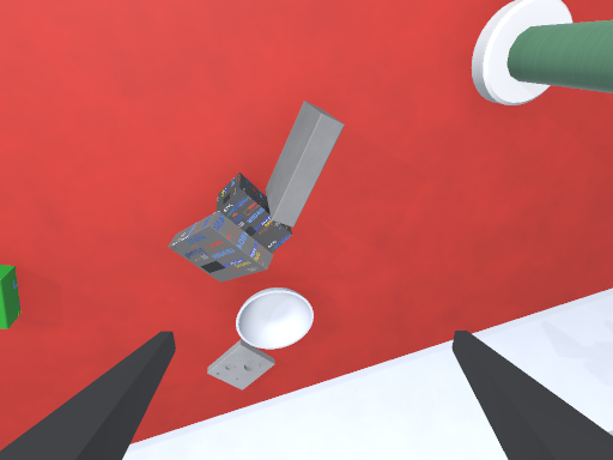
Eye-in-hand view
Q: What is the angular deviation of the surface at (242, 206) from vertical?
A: Approx. 90°
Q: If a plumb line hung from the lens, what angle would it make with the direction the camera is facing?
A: Approx. 31°
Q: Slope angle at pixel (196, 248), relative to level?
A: Approx. 35°
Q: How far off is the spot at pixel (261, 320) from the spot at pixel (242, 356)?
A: Approx. 2.4 in
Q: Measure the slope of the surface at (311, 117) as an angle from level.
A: Approx. 90°
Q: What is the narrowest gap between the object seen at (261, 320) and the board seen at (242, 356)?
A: Approx. 1.0 in
